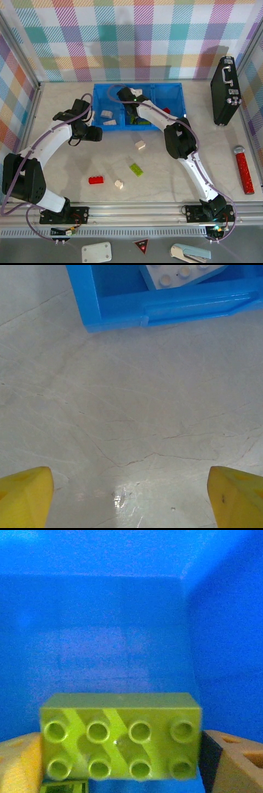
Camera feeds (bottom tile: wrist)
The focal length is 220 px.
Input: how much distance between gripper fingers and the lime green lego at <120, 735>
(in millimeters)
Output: 10
